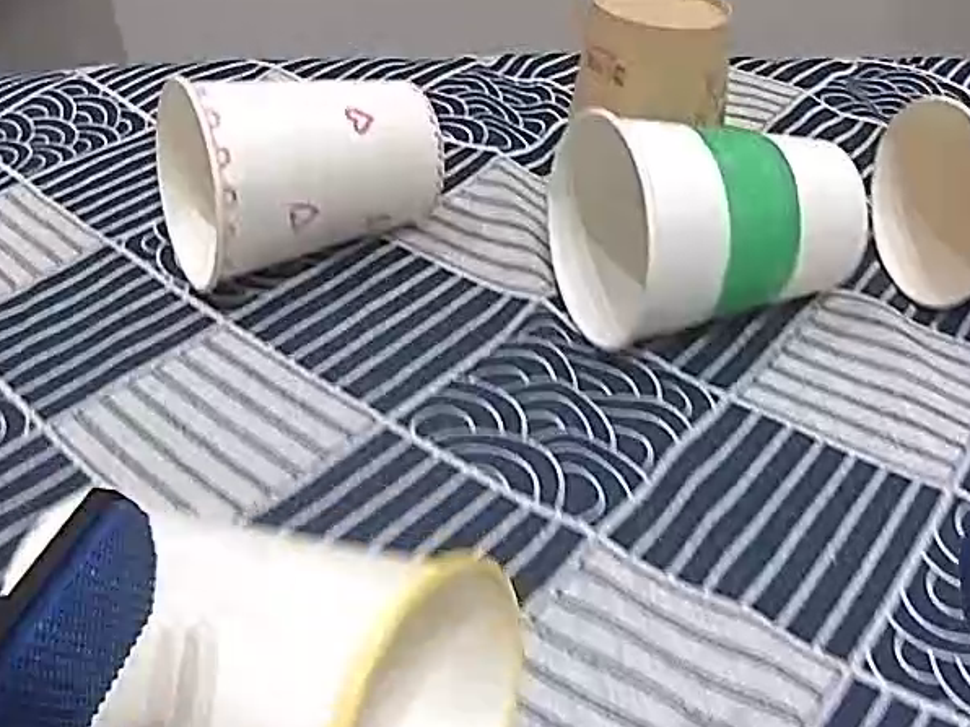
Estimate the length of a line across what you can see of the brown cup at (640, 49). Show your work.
Actual span ~ 5.2 cm
Edge pixels: (582, 44), (730, 58)
Span in pixels = sqrt((730 - 582)**2 + (58 - 44)**2) = 149 px
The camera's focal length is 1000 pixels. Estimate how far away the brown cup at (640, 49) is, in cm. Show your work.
Distance from the camera = focal length * actual span / span in pixels = 1000 * 5.2 / 149 = 34.9 cm
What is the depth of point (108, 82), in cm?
47.6
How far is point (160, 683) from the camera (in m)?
0.149
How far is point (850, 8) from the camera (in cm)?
112.6
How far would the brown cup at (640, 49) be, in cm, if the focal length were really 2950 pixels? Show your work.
Distance from the camera = focal length * actual span / span in pixels = 2950 * 5.2 / 149 = 103.0 cm
